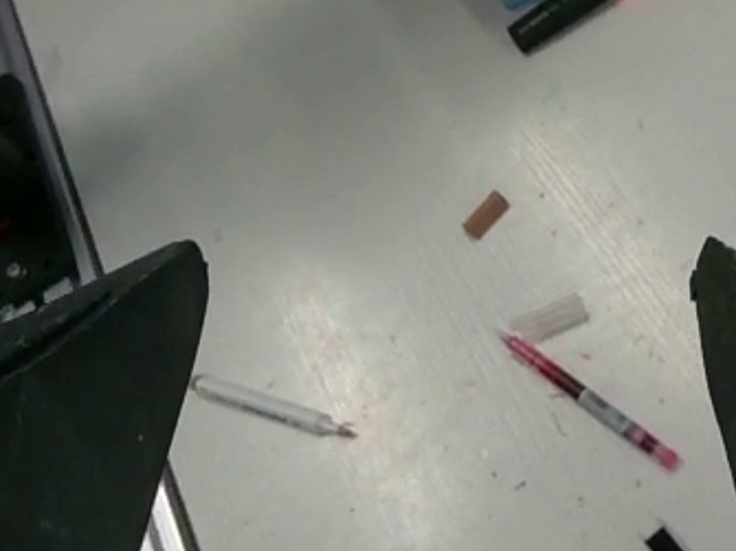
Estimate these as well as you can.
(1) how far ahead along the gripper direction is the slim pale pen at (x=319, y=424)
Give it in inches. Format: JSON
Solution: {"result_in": 4.8}
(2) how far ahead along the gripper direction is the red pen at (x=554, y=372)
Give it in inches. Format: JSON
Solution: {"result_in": 5.4}
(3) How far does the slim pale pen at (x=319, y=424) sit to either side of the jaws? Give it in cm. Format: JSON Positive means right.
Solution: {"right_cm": -8.8}
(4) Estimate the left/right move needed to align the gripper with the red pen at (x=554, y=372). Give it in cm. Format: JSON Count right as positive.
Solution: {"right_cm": 4.8}
